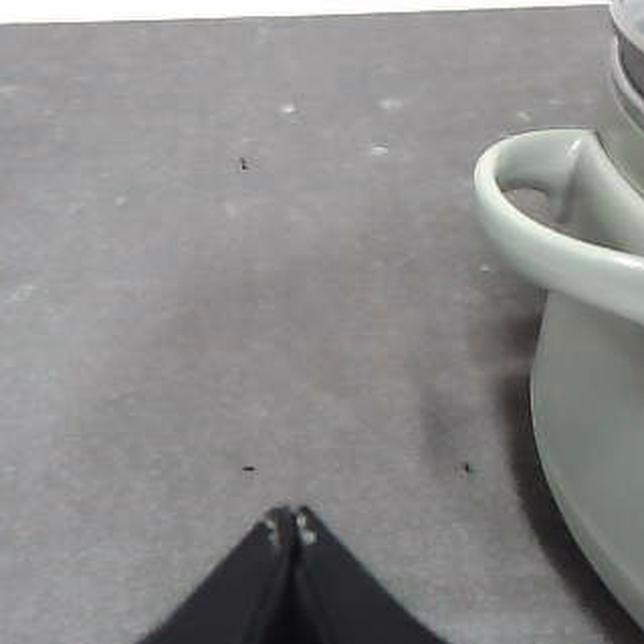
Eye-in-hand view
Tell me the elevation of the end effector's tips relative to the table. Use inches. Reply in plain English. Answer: The tips are 4.2 in up.
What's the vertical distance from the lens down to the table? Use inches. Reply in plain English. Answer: It's 8.1 in up.
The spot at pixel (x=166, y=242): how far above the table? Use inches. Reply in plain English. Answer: It's 0.0 in up.
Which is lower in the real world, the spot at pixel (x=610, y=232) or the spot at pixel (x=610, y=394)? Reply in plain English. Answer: It's the spot at pixel (x=610, y=394).
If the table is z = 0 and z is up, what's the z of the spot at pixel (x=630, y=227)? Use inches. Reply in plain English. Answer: Its height is 4.4 in.
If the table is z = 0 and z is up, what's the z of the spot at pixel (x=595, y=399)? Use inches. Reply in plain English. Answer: It's 2.5 in up.
